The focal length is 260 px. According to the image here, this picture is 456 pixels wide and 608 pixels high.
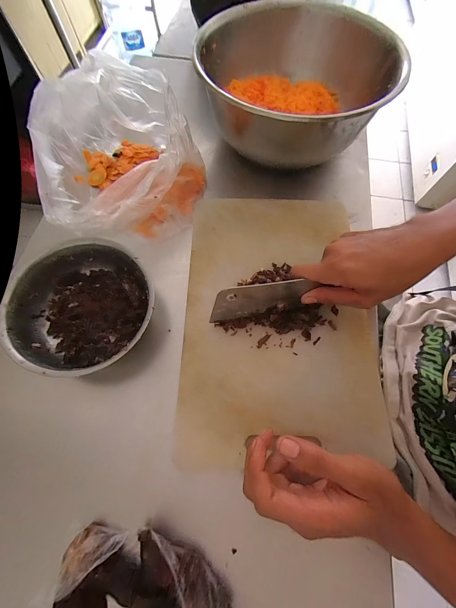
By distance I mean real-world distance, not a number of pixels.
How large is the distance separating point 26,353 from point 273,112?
38.3 cm

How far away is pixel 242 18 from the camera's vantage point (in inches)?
15.81

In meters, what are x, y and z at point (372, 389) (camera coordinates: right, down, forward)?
(0.160, 0.094, 0.285)

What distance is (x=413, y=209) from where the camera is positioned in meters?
1.356

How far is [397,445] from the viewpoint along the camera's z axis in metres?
0.328

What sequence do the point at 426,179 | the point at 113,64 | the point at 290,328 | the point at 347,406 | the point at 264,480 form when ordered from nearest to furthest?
the point at 264,480, the point at 347,406, the point at 290,328, the point at 113,64, the point at 426,179

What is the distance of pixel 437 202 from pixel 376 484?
60.57 inches

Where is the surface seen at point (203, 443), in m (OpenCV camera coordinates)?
(-0.024, 0.141, 0.260)

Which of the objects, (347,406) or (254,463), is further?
(347,406)

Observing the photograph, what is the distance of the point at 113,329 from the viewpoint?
0.297 m

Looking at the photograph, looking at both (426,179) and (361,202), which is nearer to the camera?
(361,202)

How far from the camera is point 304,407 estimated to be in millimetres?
281

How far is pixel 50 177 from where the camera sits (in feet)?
1.054

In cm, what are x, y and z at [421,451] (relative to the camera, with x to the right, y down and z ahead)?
(24.0, 18.4, 32.0)

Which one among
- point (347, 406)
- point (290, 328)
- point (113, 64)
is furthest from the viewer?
point (113, 64)

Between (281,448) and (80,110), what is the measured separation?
0.488 m

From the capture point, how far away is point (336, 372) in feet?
0.964

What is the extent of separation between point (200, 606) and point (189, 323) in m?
0.250

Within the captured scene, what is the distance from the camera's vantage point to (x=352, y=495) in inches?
7.81

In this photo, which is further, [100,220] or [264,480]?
[100,220]

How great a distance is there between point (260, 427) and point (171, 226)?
29.1cm

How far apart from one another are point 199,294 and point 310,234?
18.4 cm

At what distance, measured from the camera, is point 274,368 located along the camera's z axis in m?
0.299
